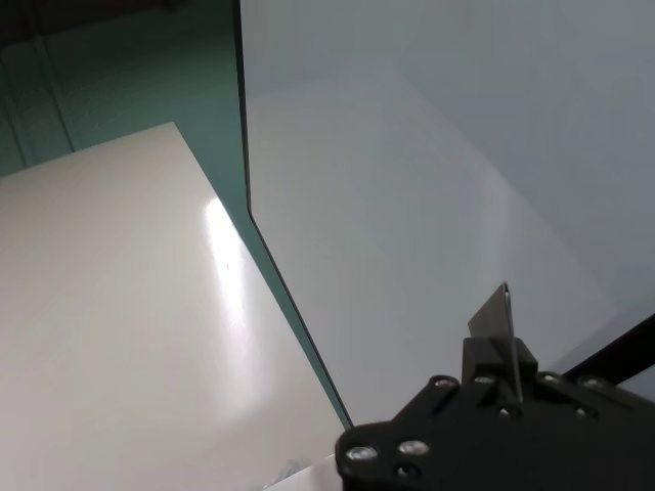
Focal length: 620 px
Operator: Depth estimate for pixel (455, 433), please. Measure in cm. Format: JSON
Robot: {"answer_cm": 12.1}
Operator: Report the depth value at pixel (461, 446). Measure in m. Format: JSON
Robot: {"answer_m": 0.117}
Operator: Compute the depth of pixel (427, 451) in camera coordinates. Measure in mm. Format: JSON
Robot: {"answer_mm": 116}
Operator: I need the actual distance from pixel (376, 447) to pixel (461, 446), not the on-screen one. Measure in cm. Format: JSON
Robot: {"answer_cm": 1.6}
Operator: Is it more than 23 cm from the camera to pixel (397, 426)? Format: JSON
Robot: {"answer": false}
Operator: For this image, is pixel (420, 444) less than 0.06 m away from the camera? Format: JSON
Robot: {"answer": false}
